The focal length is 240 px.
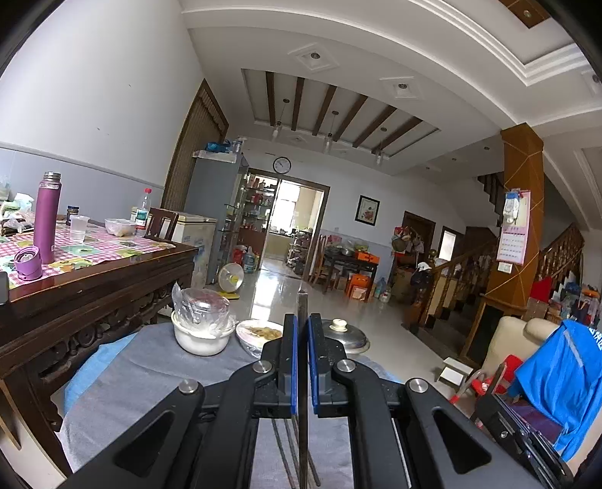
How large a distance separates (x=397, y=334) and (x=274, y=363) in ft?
10.482

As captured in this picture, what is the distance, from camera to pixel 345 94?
2.525 m

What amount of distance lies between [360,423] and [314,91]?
10.816 feet

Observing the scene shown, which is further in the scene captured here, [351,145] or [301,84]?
[351,145]

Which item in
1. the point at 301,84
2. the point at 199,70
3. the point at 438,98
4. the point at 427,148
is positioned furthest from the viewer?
the point at 427,148

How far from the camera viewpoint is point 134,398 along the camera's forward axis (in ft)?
0.969

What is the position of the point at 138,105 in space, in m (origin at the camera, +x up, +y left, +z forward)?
(1.161, 1.311, 1.318)

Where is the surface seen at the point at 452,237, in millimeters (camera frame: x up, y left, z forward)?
(251, -3949, 5245)

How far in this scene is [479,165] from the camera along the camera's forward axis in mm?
3131

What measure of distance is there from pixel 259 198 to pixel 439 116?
12.230ft

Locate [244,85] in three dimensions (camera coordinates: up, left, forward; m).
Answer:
(2.137, 0.734, 2.555)

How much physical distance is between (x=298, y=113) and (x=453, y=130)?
2306mm

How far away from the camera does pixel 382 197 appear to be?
498.2cm

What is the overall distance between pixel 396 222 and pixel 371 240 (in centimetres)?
74.8

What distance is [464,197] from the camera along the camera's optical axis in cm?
455.5

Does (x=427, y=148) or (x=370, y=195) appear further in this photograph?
(x=370, y=195)

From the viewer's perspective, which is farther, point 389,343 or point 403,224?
point 403,224

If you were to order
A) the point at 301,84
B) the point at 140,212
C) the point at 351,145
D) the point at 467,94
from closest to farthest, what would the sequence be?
the point at 140,212, the point at 467,94, the point at 301,84, the point at 351,145

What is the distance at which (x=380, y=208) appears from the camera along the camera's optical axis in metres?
4.996

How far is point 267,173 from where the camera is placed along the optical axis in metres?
4.777

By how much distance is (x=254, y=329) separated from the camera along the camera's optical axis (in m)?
0.747

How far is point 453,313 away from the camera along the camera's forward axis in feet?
9.392

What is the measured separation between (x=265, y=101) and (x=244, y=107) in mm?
392
